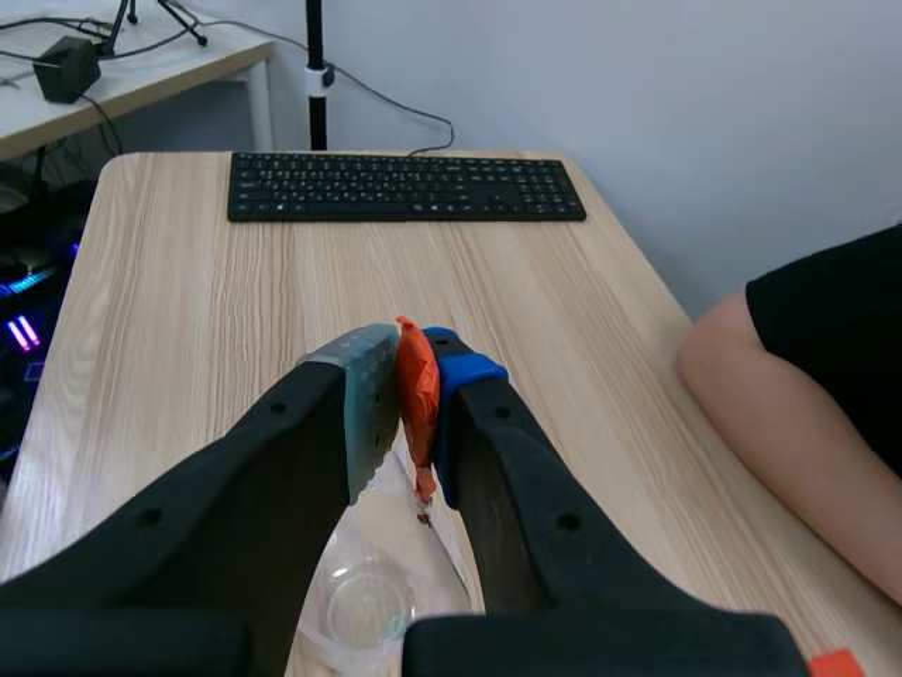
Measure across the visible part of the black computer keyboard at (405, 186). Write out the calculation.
True span ≈ 41.4 cm
Opposite edges: (230, 186), (572, 186)
Span in the image = 572 − 230 = 342 px
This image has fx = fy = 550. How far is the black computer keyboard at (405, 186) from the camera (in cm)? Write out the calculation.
Depth = focal length × true span / span in the image = 550 × 41.4 / 342 = 66.6 cm
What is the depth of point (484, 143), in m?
0.846
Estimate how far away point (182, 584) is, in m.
0.061
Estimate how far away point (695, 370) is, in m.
0.491
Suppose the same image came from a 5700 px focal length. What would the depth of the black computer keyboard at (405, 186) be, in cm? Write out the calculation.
Depth = focal length × true span / span in the image = 5700 × 41.4 / 342 = 690.0 cm
